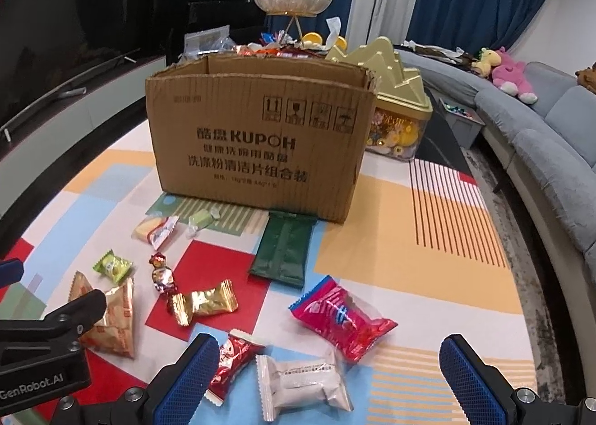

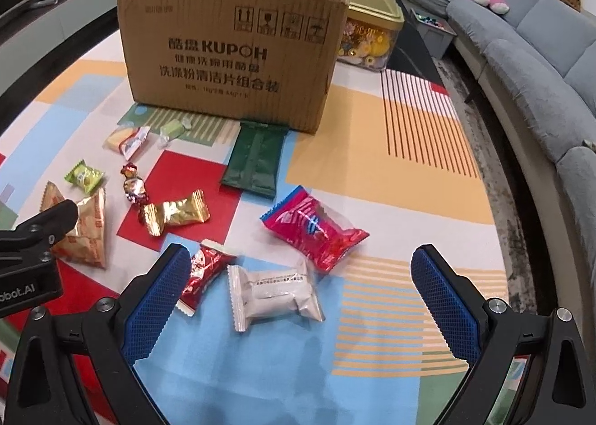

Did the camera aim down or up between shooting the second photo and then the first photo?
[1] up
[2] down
[1] up

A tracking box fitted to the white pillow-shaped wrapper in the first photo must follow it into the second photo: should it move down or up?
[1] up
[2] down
[1] up

